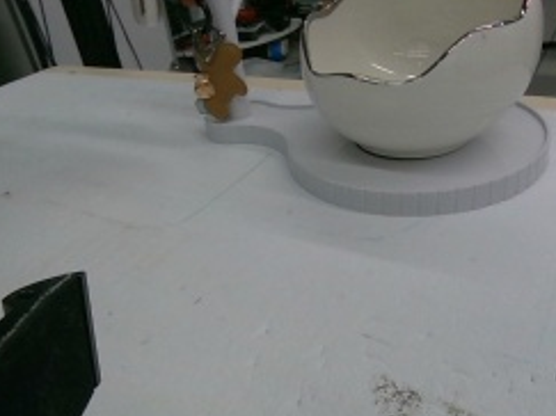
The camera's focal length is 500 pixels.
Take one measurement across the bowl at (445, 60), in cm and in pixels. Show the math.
Actual span ≈ 12.5 cm
Edges: (303, 77), (531, 77)
Apparent span = 531 - 303 = 228 px
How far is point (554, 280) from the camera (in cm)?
22.6
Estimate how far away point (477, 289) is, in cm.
22.8
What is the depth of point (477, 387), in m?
0.186
